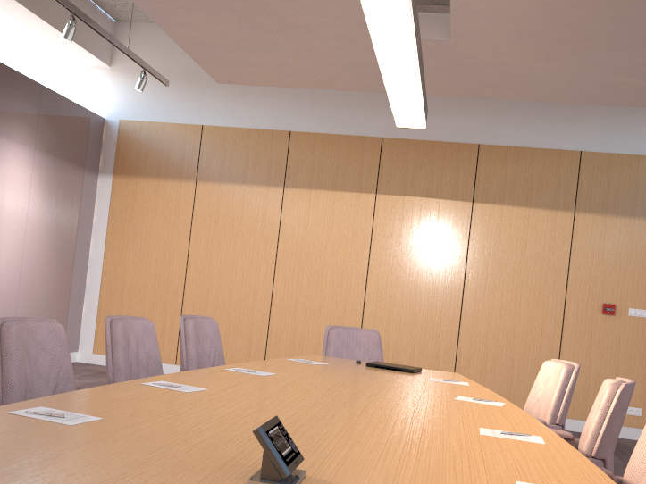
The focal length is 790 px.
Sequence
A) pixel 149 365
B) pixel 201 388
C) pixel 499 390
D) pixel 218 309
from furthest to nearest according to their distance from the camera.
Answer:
pixel 218 309, pixel 499 390, pixel 149 365, pixel 201 388

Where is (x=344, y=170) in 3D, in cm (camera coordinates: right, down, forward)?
(24, -83, 926)

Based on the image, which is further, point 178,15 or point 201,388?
point 178,15

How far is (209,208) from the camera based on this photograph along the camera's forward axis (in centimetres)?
947

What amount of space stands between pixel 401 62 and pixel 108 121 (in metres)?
6.51

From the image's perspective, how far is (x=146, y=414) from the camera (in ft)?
8.33

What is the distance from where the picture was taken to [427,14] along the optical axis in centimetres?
584

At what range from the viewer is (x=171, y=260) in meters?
9.50

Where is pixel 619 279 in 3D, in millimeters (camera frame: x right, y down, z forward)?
(3180, 403, 8701)

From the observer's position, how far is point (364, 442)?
2.52m

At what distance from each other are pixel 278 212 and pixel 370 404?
6075 mm

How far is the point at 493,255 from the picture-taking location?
8.92 m

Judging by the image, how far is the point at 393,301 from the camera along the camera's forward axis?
905 cm

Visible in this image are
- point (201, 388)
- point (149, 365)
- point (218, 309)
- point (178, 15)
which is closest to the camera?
point (201, 388)

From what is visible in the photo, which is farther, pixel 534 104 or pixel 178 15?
pixel 534 104

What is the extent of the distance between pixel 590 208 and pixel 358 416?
21.2 feet

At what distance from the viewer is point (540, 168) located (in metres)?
8.92

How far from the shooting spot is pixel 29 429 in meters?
2.10

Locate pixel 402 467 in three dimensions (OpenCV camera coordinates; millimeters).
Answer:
(222, 631, 2210)

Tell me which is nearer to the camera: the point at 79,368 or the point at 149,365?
the point at 149,365

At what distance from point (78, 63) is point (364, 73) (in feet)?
14.5

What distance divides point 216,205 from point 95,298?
6.28 feet

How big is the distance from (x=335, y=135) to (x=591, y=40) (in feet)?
13.5
